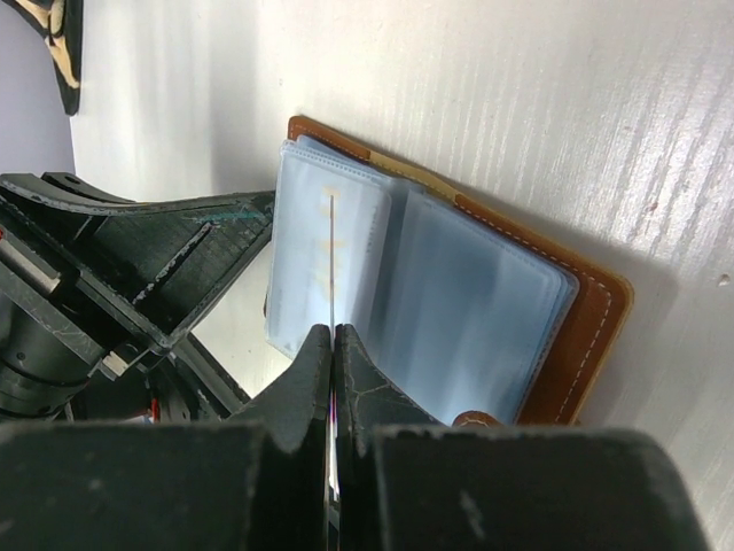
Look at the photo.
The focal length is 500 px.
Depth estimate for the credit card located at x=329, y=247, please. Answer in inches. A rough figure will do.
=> Around 7in
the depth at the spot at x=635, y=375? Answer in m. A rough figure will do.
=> Around 0.13m
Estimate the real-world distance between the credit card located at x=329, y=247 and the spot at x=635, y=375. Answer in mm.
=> Around 108mm
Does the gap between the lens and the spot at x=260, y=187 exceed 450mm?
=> No
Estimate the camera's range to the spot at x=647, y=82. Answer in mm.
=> Around 114mm
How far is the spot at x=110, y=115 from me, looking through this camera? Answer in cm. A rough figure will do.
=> Around 43cm
